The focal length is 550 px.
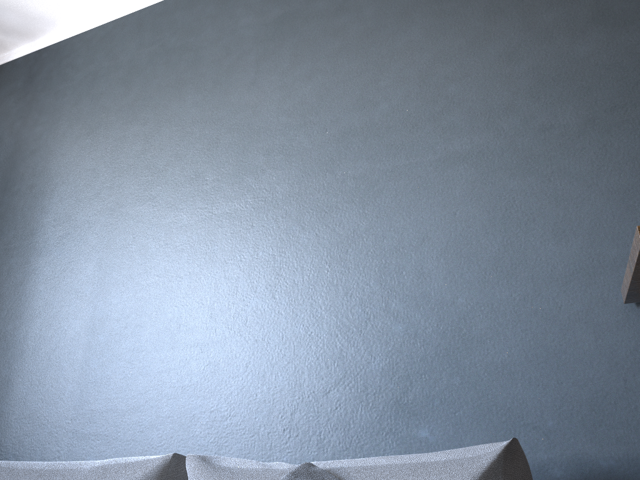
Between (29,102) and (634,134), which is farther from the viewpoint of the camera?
(29,102)

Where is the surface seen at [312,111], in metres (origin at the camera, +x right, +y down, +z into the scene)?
(-0.03, -0.53, 2.14)

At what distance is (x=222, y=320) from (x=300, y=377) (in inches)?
15.0

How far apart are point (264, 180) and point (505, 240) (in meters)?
0.93

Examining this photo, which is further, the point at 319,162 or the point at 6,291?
the point at 6,291

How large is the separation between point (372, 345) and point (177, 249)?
90 centimetres

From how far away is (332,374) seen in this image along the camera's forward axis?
1734mm

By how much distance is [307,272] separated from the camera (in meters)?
1.90

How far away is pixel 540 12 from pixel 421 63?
423 mm

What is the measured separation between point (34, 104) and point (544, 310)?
8.81ft

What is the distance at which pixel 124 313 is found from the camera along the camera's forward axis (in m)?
2.16

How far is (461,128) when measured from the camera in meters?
1.86

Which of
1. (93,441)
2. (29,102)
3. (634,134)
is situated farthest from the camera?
(29,102)

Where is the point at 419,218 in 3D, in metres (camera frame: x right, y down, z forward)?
(0.32, -0.10, 1.80)

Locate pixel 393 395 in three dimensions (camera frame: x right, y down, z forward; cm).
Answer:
(22, 43, 164)

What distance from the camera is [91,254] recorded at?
7.70 feet

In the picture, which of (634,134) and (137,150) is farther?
(137,150)

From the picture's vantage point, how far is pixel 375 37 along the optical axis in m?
2.14

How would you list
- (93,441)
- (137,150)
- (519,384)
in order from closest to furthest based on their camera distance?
(519,384)
(93,441)
(137,150)

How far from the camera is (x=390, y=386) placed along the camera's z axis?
1.65 metres

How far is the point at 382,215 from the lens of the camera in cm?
186

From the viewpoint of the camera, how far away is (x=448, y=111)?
1.90 meters

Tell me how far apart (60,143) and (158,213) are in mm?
824
